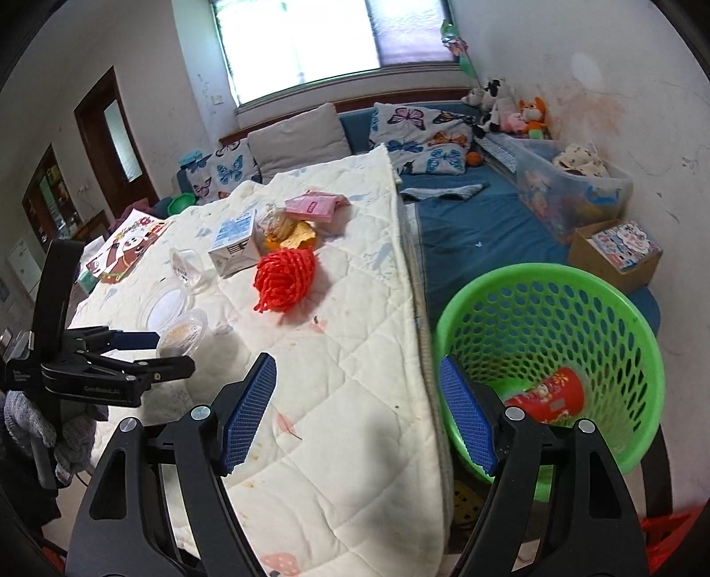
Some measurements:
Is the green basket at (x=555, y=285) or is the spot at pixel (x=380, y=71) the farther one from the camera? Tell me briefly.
The spot at pixel (x=380, y=71) is deeper.
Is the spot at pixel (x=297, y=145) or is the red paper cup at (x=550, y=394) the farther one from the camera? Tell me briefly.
The spot at pixel (x=297, y=145) is deeper.
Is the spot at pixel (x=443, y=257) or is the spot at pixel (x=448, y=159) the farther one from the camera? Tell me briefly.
The spot at pixel (x=448, y=159) is deeper.
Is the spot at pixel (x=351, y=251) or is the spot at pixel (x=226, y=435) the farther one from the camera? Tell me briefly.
The spot at pixel (x=351, y=251) is deeper.
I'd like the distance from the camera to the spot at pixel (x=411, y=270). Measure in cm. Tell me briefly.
It's roughly 28.9 centimeters from the lens.
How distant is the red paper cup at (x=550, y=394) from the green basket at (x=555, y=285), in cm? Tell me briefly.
14.1 centimeters or so.
